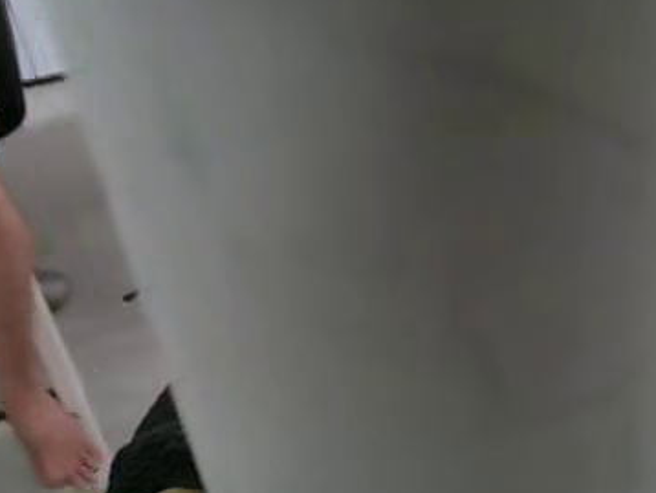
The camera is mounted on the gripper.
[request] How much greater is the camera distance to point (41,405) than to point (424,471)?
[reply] 37.2 inches
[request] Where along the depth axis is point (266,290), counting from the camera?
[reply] 1.8 inches
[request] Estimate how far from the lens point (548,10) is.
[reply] 1.5 inches
